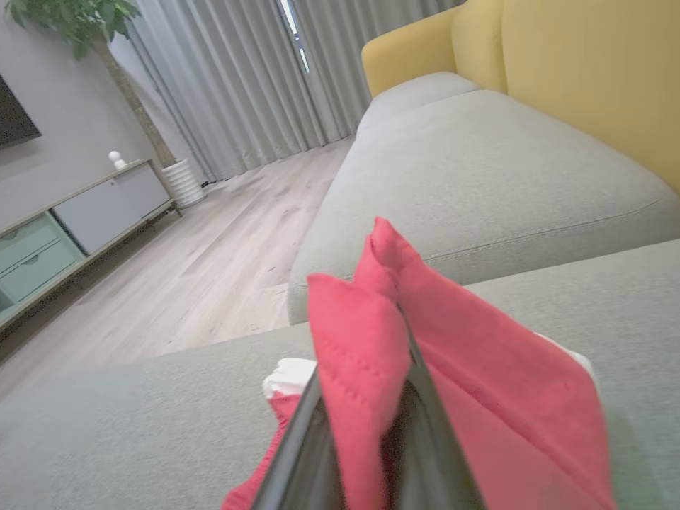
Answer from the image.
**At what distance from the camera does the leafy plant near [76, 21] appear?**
2.61 meters

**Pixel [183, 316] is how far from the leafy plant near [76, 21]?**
2.57 meters

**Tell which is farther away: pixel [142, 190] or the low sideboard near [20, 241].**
Pixel [142, 190]

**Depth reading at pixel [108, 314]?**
1.69 meters

